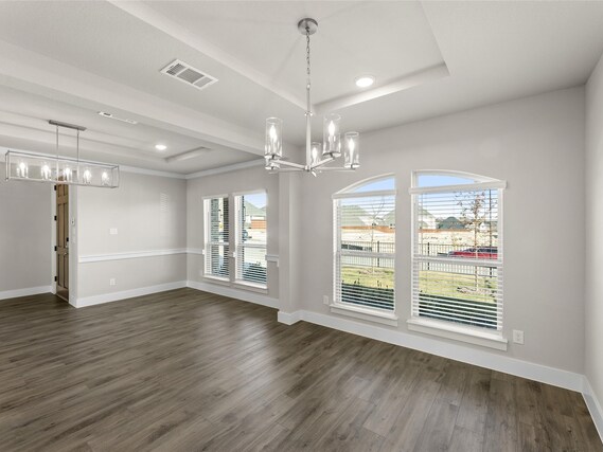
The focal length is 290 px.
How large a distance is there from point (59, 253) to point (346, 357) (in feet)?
21.4

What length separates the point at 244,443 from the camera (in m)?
2.03

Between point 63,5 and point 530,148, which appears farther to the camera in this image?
point 530,148

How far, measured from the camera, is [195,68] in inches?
93.1

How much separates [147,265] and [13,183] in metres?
3.16

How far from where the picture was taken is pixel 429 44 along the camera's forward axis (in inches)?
86.5

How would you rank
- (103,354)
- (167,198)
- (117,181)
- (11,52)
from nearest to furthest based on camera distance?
1. (11,52)
2. (103,354)
3. (117,181)
4. (167,198)

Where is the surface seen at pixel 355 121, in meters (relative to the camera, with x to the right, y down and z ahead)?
(0.64, -1.24, 3.47)

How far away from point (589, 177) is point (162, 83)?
3753 millimetres

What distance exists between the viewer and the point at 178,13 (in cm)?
186

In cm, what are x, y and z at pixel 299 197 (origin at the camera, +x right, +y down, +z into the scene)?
(-3, -45, 461)

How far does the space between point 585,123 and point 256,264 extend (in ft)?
16.1

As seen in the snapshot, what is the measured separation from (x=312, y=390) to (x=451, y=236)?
219 centimetres

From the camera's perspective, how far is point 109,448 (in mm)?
1991

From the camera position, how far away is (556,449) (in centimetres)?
196

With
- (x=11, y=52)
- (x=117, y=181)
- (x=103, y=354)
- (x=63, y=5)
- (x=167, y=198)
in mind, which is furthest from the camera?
(x=167, y=198)

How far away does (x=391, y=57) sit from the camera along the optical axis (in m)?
2.36

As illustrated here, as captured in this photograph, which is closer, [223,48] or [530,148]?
[223,48]

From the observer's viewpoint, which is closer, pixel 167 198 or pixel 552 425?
pixel 552 425

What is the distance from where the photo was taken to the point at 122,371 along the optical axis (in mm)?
3060

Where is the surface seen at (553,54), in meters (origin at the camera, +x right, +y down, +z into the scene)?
(1.85, -1.26, 2.14)

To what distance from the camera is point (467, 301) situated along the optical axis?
320cm

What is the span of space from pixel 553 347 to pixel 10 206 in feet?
30.1
